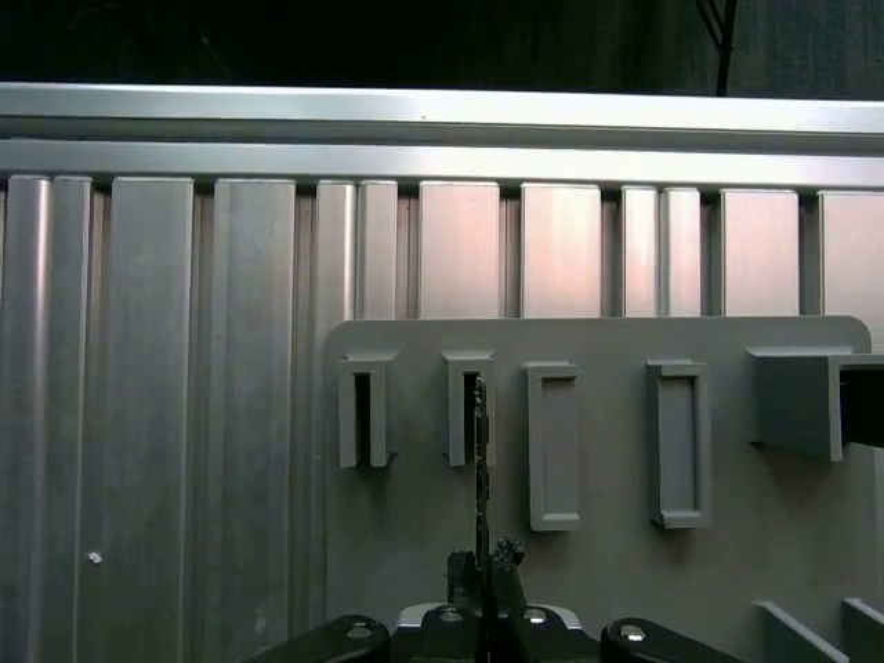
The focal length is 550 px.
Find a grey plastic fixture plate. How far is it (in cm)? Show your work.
Location: (781, 531)
Edge pixels: (597, 320), (600, 628)
Apparent span = √((600 - 597)² + (628 - 320)²) = 308 px
Actual span ≈ 11.5 cm
Distance from the camera = focal length × actual span / apparent span = 550 × 11.5 / 308 = 20.5 cm
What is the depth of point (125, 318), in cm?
20.8
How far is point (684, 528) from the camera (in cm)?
20.3
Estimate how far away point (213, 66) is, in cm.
104.5
